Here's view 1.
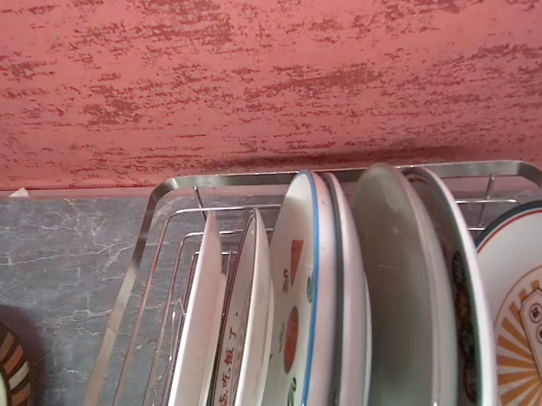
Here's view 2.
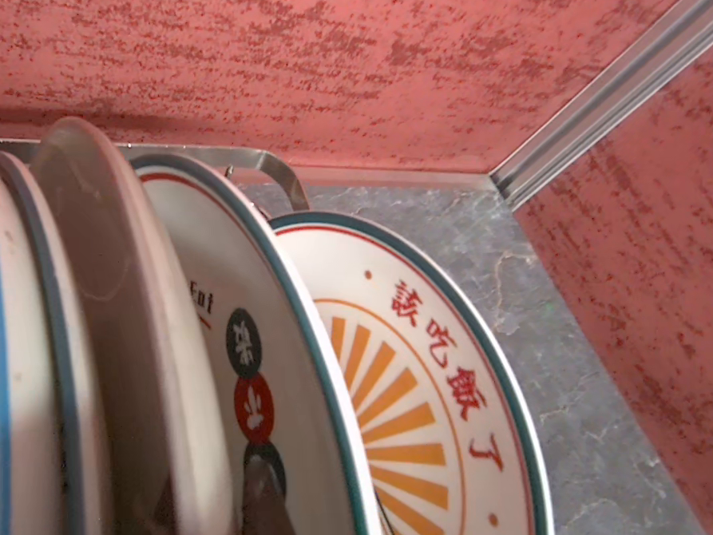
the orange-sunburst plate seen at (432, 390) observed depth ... 205 mm.
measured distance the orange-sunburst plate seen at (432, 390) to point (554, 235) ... 477 mm.
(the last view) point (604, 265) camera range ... 608 mm.
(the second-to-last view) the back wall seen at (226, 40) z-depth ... 367 mm.
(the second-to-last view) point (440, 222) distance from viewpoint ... 198 mm.
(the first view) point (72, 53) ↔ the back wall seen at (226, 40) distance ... 156 mm.
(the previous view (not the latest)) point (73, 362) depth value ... 383 mm.
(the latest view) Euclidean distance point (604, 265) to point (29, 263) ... 594 mm.
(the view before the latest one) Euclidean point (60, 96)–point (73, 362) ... 262 mm.
